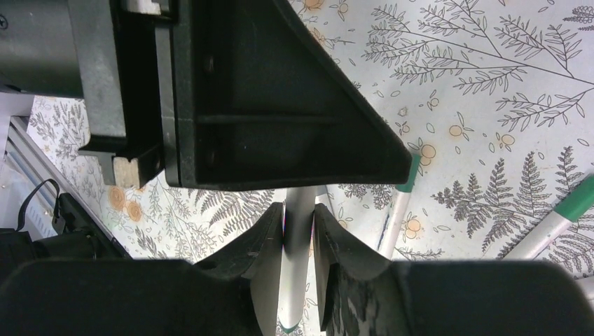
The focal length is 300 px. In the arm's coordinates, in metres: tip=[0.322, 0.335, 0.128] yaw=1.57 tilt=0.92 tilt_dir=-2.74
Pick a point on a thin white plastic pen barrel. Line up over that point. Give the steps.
Thin white plastic pen barrel: pixel (300, 195)
Going straight down, the gripper lands at: (365, 185)
Offset right in the image: about 0.007 m (measured in the arm's xy plane; from this camera angle, the point appears left of the landing spot)
Offset up in the image: about 0.008 m (measured in the arm's xy plane; from this camera angle, the point appears below the landing spot)
Image right, in the arm's axes = (cos(yaw), sin(yaw)) = (cos(1.57), sin(1.57)) = (0.001, 1.000)
Image up, in the arm's axes = (-sin(yaw), cos(yaw)) = (-1.000, 0.001)
Move = offset right * image right + offset up * image up = 0.007 * (0.001, 1.000) + 0.008 * (-1.000, 0.001) = (-0.008, 0.007) m
Goal = tip + move = (0.322, 0.335) + (-0.008, 0.007) = (0.314, 0.342) m
Length of the move = sqrt((-0.008)^2 + 0.007^2) = 0.011 m
Lined up before the move (within 0.02 m)? 0.011 < 0.02, so yes
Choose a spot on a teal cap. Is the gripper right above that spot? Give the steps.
Teal cap: pixel (574, 206)
Going straight down, the gripper lands at: (365, 185)
Offset right in the image: about 0.136 m
Offset up in the image: about -0.007 m
Image right, in the arm's axes = (cos(yaw), sin(yaw)) = (cos(1.57), sin(1.57)) = (0.001, 1.000)
Image up, in the arm's axes = (-sin(yaw), cos(yaw)) = (-1.000, 0.001)
Move = offset right * image right + offset up * image up = 0.136 * (0.001, 1.000) + (-0.007) * (-1.000, 0.001) = (0.007, 0.136) m
Goal = tip + move = (0.322, 0.335) + (0.007, 0.136) = (0.329, 0.471) m
Length of the move = sqrt(0.007^2 + 0.136^2) = 0.136 m
Lined up (within 0.02 m)? 0.136 >= 0.02, so no
